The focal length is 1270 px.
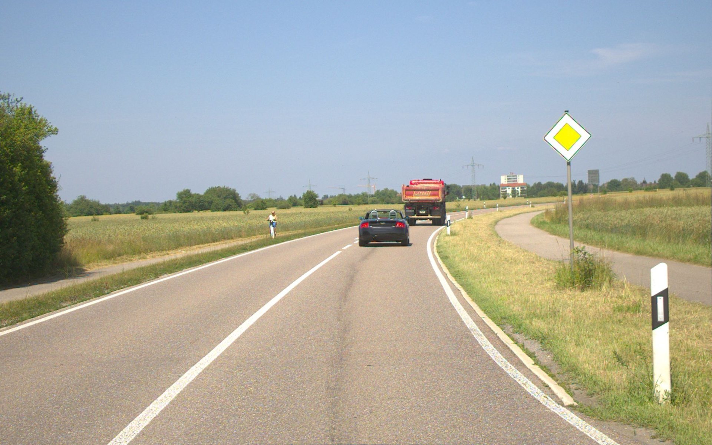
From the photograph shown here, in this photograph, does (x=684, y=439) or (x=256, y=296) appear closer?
(x=684, y=439)

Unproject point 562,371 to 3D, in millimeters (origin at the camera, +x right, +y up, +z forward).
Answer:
(1988, -1444, 12081)

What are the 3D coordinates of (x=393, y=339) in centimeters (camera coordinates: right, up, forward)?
(45, -137, 1439)

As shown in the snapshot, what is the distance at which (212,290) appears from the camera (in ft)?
74.8

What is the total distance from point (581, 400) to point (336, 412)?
7.03 ft

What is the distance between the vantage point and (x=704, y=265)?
29237mm

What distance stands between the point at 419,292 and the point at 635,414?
12.5 metres

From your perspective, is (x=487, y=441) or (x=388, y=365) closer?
(x=487, y=441)

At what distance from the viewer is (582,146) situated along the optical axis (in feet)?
69.8

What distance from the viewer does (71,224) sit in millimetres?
40668

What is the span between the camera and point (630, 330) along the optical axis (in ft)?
49.5

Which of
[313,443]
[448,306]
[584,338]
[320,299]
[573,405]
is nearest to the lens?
[313,443]

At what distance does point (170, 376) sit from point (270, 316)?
20.1ft

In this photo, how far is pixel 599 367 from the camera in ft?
38.1

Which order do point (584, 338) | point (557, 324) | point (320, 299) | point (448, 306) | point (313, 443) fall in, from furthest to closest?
point (320, 299) > point (448, 306) > point (557, 324) > point (584, 338) > point (313, 443)

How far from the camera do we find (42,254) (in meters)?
35.8

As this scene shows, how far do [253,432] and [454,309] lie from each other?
10271mm

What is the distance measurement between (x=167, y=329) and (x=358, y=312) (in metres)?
3.30

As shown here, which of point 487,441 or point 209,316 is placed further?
point 209,316

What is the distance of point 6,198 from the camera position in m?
34.0

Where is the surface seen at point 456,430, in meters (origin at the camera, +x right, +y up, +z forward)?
(0.70, -1.44, 8.67)

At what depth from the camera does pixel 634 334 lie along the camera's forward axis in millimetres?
14714

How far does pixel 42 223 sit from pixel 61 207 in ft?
6.18
